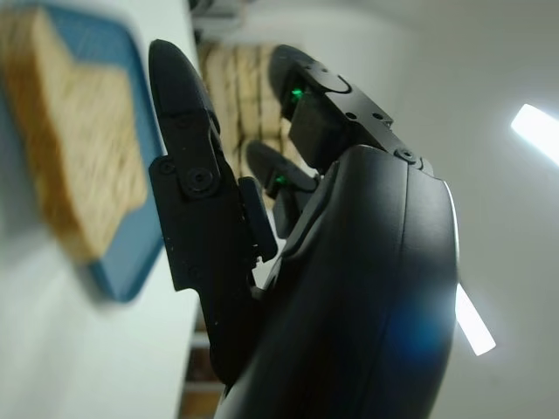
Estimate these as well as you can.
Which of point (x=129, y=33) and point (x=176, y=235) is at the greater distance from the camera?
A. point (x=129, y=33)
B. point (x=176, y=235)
A.
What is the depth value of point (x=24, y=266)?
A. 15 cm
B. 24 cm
A.
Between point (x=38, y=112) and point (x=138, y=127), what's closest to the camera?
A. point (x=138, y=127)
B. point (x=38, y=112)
B.
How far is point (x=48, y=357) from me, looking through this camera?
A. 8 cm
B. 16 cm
B.
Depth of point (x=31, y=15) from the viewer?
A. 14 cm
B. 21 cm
A.
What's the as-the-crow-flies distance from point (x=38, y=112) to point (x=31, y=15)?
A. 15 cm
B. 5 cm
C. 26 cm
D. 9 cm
B.
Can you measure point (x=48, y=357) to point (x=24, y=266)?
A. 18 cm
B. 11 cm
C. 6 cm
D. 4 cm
C.
